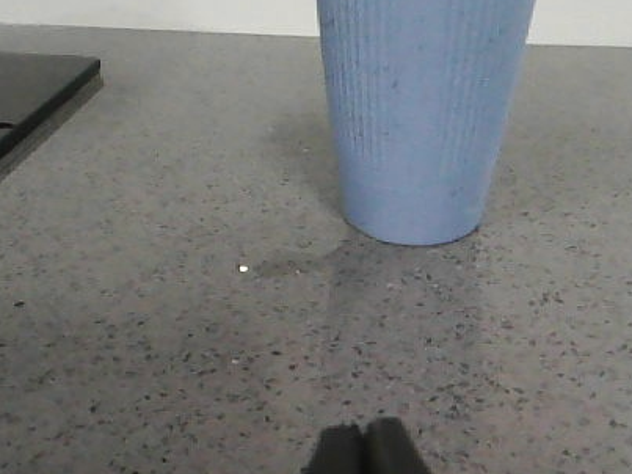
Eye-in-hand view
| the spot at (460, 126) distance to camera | 26 centimetres |
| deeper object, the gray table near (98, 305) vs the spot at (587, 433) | the gray table near (98, 305) |
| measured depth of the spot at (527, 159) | 36 centimetres |
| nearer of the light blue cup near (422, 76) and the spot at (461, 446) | the spot at (461, 446) |
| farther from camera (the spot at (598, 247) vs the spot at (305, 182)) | the spot at (305, 182) |
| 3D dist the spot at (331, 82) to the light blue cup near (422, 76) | 4 centimetres |
